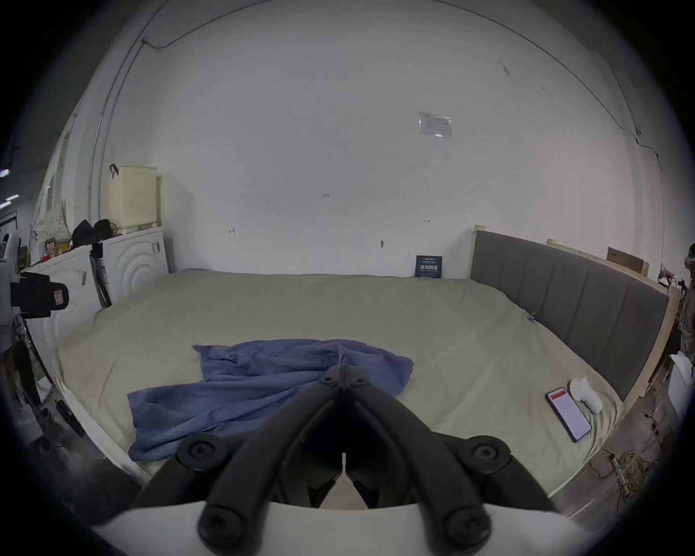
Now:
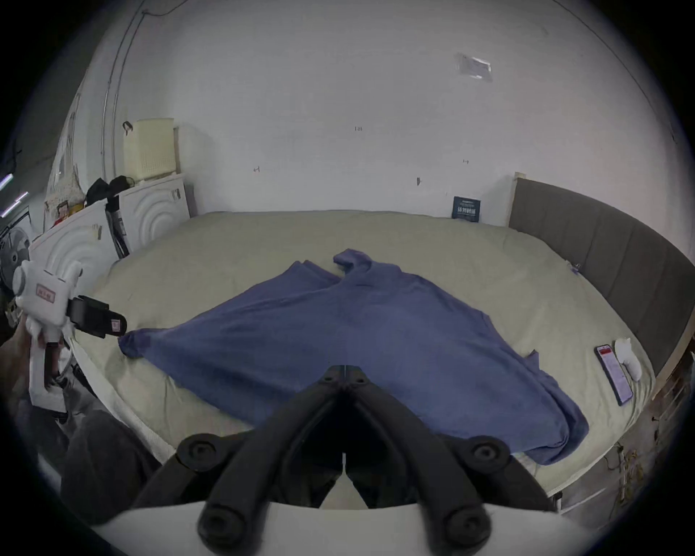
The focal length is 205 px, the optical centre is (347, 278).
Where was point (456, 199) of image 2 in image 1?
[419, 257]
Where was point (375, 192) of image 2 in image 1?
[342, 256]
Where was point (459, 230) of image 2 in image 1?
[419, 291]
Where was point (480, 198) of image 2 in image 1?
[442, 254]
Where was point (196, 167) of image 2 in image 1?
[175, 221]
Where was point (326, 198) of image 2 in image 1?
[296, 262]
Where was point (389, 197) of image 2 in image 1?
[355, 260]
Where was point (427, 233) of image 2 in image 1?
[387, 299]
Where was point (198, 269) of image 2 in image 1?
[180, 338]
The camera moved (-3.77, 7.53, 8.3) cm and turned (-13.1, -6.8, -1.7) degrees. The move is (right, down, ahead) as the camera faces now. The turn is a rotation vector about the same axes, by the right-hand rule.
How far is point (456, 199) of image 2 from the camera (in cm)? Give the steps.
Same point in image 1: (419, 257)
Lens distortion: too large to triangulate
Depth by eye ≈ 102.1 cm
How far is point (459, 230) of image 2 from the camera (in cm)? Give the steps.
Same point in image 1: (419, 291)
Lens distortion: too large to triangulate
Depth by eye ≈ 78.7 cm
